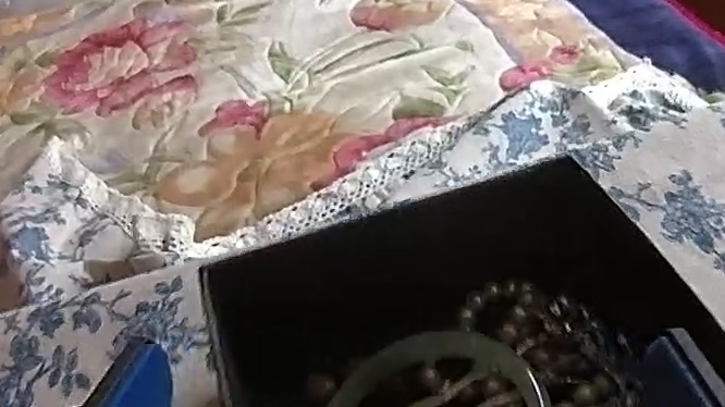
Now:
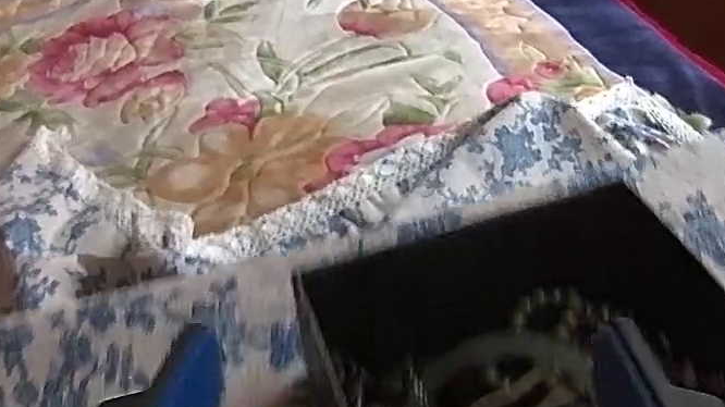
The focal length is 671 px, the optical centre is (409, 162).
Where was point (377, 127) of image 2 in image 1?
[386, 122]
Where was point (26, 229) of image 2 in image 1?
[34, 238]
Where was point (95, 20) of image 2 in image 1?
[108, 29]
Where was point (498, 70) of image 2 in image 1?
[511, 57]
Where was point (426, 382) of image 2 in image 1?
[351, 385]
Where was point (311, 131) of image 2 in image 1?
[320, 128]
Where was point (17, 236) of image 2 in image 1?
[24, 245]
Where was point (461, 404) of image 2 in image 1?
out of view
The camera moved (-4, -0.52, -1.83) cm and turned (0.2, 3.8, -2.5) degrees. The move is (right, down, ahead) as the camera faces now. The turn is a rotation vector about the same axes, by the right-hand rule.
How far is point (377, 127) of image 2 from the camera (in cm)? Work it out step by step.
Same point in image 1: (386, 122)
Lens distortion: small
With the camera's turn undone = (386, 122) rotated by (-0.2, -3.8, 2.5) degrees = (343, 122)
Parallax in x = 343 - 377 = -34 px
Pixels from centre = 343 - 409 = -66 px
Depth = (focal length * move right - pixels from centre * move ahead) / parallax = (671 * (-4) - (-66) * (-1.83)) / (-34) = (-2684 - 120.78) / (-34) = -2804.78 / (-34) = 82.5 cm
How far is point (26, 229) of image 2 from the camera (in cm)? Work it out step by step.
Same point in image 1: (34, 238)
Lens distortion: too large to triangulate
Estimated depth ≈ 61.1 cm
